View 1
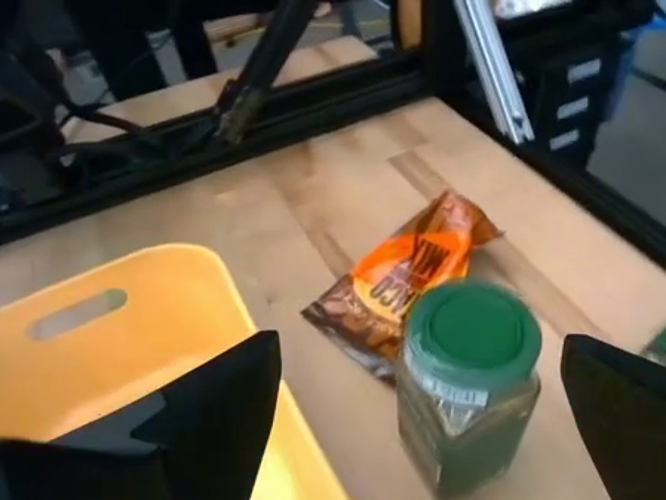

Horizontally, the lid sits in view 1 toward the right.
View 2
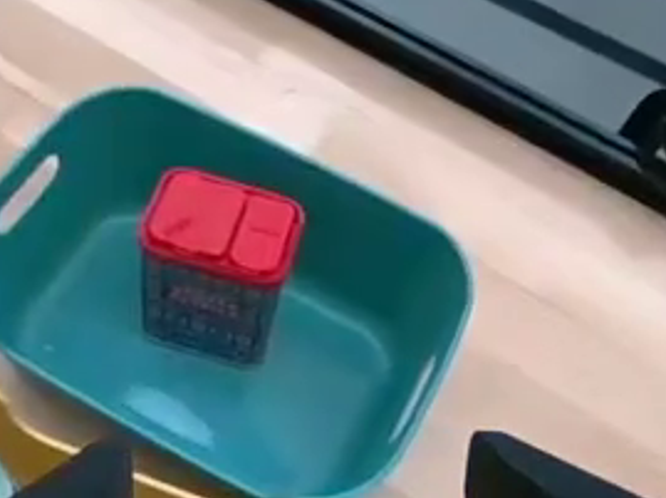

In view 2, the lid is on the left.
